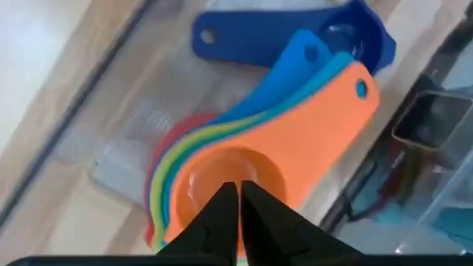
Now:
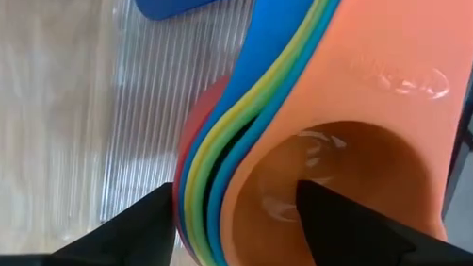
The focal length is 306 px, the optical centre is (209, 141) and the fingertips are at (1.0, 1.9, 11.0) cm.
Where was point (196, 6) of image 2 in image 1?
[226, 60]
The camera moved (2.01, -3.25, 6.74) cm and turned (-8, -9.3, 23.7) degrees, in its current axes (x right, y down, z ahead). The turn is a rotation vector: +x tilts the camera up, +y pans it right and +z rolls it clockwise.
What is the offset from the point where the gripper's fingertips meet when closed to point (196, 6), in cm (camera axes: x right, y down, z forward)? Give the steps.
In image 1: (226, 60)
Lens distortion: small
Corrected for the turn = (226, 60) rotated by (8, 9.3, -23.7) degrees = (232, 1)
Shift in x = 232 − 196 = 36 px
Pixels from centre = 232 − 209 = 23 px
Depth = (focal length × move right − pixels from centre × move ahead) / shift = (306 × 2.01 − 23 × 6.74) / 36 = (615.06 − 155.02) / 36 = 460.04 / 36 = 12.8 cm
Right of the camera = (x − centre x) × depth / focal length = (196 − 209) × 12.8 / 306 = -0.5 cm
Down from the camera = (y − centre y) × depth / focal length = (6 − 141) × 12.8 / 306 = -5.6 cm
Offset = (right, down, depth) − fingertips = (-0.5, -5.6, 12.8) − (1.0, 1.9, 11.0) = (-1.5, -7.5, 1.8) cm
Between the fingers? no
